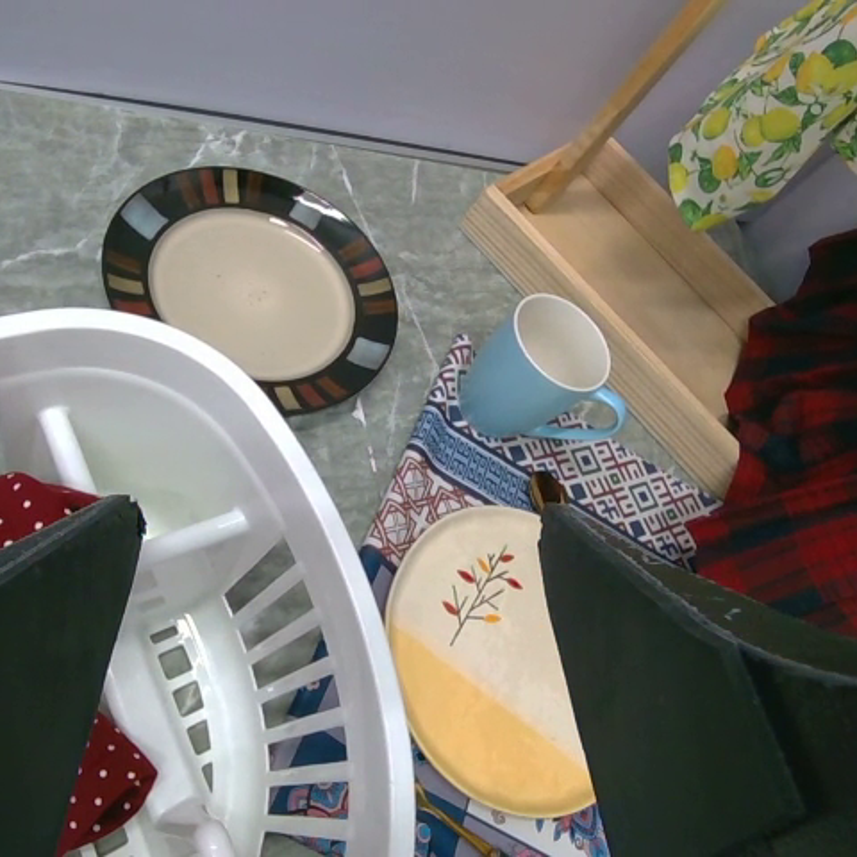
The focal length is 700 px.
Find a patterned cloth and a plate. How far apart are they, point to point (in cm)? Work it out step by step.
Patterned cloth: pixel (449, 472), depth ≈ 54.0 cm
Plate: pixel (227, 254), depth ≈ 54.2 cm
Offset in the image plane ≈ 24.0 cm
Depth offset = 54.2 − 54.0 = 0.2 cm
Distance = √(offset in the image plane² + depth offset²) = √(24.0² + 0.2²) = 24.0 cm
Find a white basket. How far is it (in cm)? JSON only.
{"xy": [111, 402], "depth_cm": 33.7}
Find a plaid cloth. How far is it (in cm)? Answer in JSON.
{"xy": [825, 527], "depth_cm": 50.5}
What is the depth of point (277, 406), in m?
0.487
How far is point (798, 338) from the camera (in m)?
0.698
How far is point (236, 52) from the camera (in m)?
0.582
